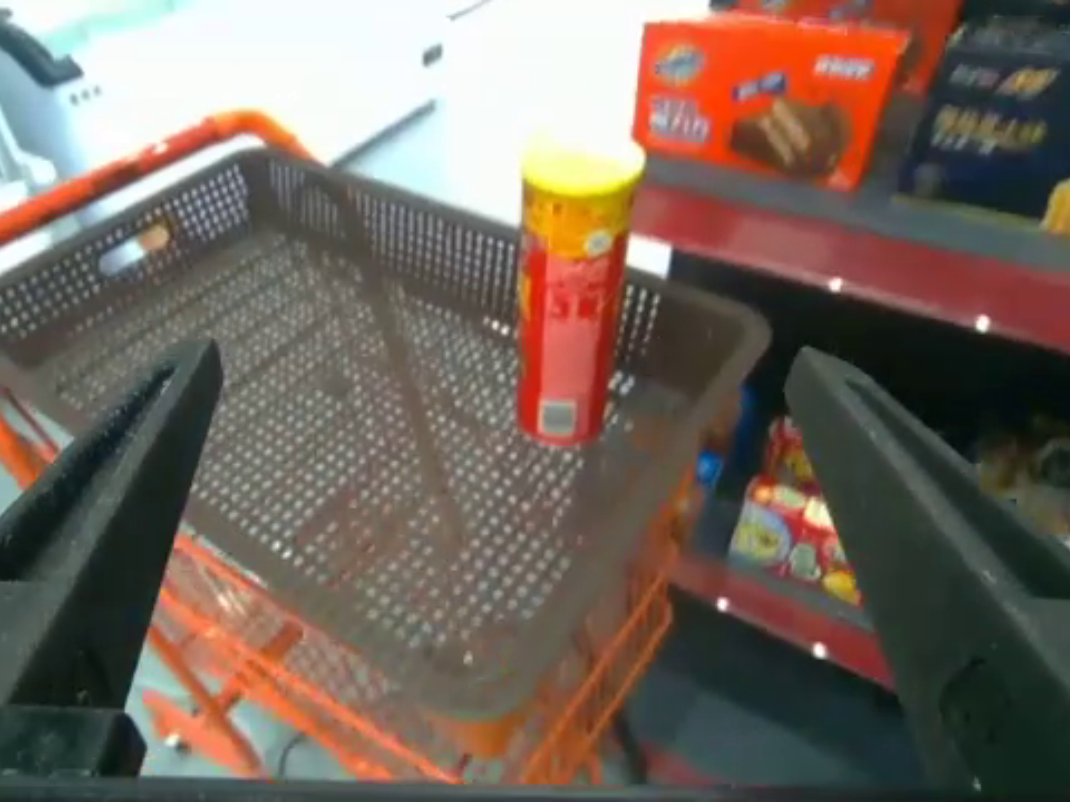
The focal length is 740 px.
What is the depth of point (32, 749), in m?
0.07
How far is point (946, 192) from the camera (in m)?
0.48
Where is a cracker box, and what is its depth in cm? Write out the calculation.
Location: (765, 87)
Opposite edges: (638, 83), (879, 111)
Size in pixels = √((879 − 638)² + (111 − 83)²) = 243 px
True size ≈ 15.9 cm
Distance from the camera = focal length × true size ÷ size in pixels = 740 × 15.9 ÷ 243 = 48.4 cm
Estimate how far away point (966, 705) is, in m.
0.08
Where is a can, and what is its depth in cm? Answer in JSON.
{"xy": [582, 177], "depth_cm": 38.0}
